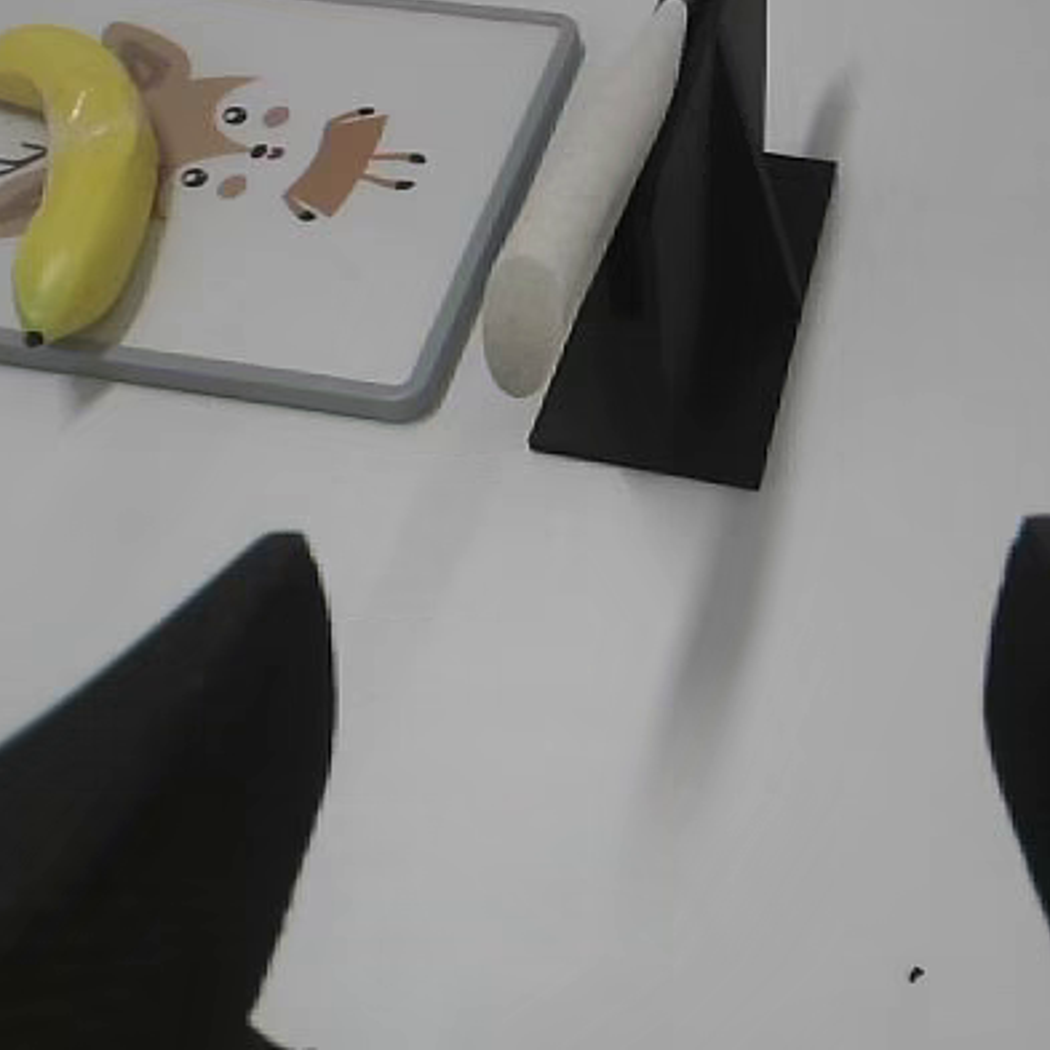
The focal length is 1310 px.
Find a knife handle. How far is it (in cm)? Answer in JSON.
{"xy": [581, 196], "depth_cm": 29.5}
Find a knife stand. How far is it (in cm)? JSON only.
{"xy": [714, 276], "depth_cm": 43.3}
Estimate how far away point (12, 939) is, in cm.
6.5
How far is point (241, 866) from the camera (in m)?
0.099
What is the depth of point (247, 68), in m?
0.554
